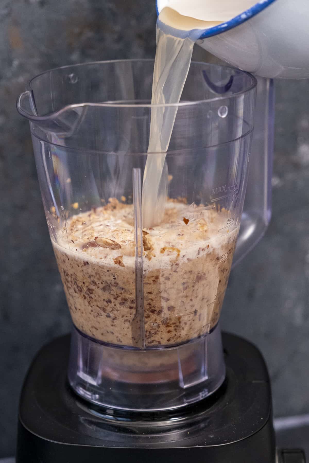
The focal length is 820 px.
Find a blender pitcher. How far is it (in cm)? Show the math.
Pixel: (112, 243)
Opposite edges: (134, 60), (151, 410)
Apparent span = √((151 − 134)² + (410 − 60)²) = 350 px
Real span ≈ 20.5 cm
Distance = focal length × real span / apparent span = 820 × 20.5 / 350 = 48.0 cm
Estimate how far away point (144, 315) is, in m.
0.472
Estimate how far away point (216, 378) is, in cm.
51.1
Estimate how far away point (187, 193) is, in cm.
48.9
